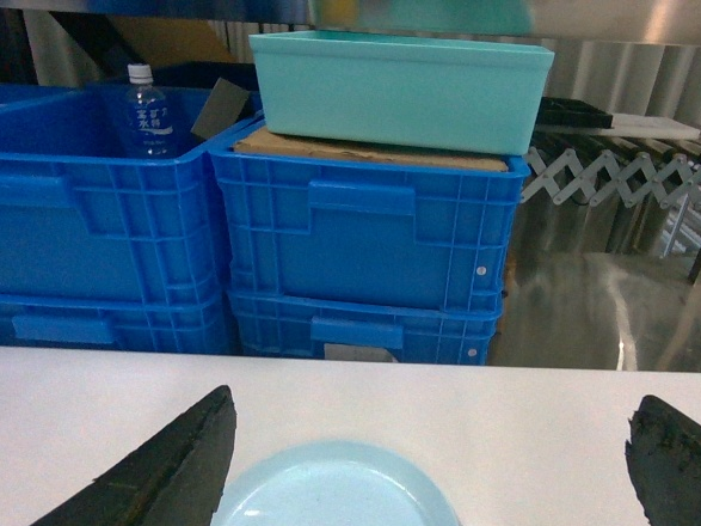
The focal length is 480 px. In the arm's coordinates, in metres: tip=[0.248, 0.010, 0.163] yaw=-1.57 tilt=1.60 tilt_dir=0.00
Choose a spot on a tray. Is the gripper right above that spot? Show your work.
Tray: at (329, 515)
Where the gripper would land: below the image
Gap right in the image ≈ -0.047 m
Gap up in the image ≈ 0.157 m
Image right, in the arm's axes = (cos(yaw), sin(yaw)) = (cos(-1.57), sin(-1.57)) = (0.001, -1.000)
Image up, in the arm's axes = (-sin(yaw), cos(yaw)) = (1.000, 0.001)
Move = gap right · image right + gap up · image up = -0.047 · (0.001, -1.000) + 0.157 · (1.000, 0.001) = (0.157, 0.047) m
Target = tip + move = (0.248, 0.010) + (0.157, 0.047) = (0.405, 0.057) m
Length of the move = √(0.157² + 0.047²) = 0.164 m
Lined up (within 0.02 m)? 0.164 ≥ 0.02, so no
